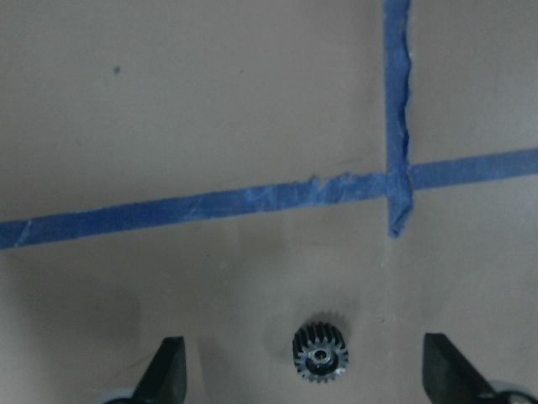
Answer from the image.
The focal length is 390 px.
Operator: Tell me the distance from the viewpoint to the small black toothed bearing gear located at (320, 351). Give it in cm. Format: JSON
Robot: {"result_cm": 15.9}
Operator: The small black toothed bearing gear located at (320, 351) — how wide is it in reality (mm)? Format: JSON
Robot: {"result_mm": 21}
